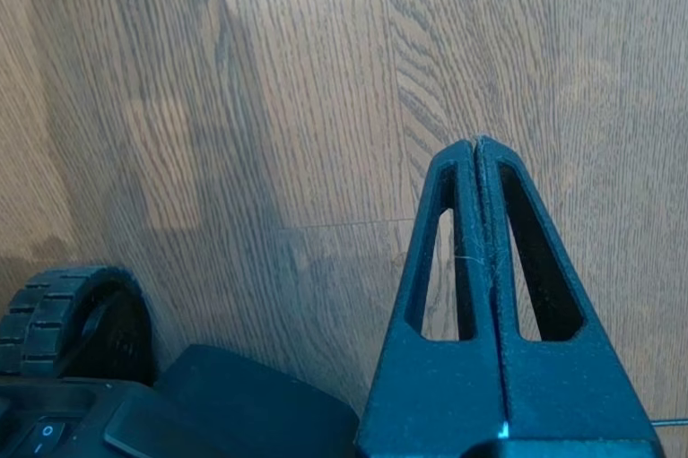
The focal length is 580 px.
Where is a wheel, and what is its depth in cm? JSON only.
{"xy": [73, 332], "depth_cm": 45.3}
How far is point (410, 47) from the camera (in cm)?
44.6
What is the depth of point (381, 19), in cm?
43.8
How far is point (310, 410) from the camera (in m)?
0.55
